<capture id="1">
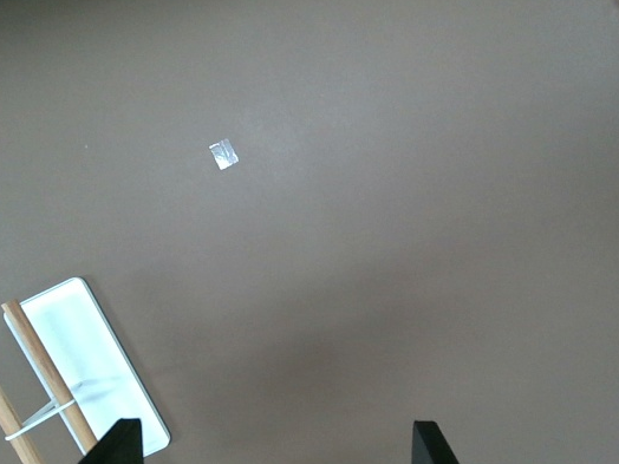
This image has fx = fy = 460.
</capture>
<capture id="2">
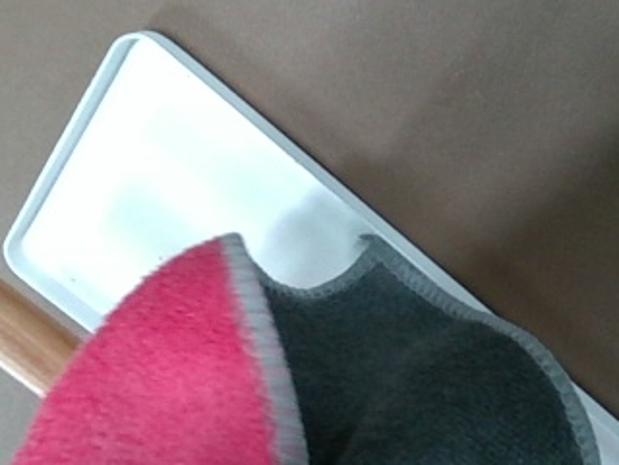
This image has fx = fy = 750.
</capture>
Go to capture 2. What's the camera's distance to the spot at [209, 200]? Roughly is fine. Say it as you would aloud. Two hundred forty-four millimetres.
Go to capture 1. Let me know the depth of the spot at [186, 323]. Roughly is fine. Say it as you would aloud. Five hundred sixty-one millimetres.
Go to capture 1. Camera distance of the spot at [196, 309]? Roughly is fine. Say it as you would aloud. Five hundred sixty millimetres.
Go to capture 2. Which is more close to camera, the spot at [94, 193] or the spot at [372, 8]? The spot at [372, 8].
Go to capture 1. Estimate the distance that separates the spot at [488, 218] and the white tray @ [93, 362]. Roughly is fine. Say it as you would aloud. Five hundred twenty millimetres.
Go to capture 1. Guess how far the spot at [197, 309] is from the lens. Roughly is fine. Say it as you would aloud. Five hundred sixty millimetres.
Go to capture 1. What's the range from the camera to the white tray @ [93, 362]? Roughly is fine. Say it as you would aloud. Five hundred sixty millimetres.
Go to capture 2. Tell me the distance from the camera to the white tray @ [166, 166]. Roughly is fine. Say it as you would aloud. Two hundred forty-four millimetres.
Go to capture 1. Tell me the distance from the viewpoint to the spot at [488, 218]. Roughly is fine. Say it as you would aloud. Five hundred fifty-nine millimetres.
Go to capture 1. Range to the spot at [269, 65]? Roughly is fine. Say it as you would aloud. Five hundred forty millimetres.
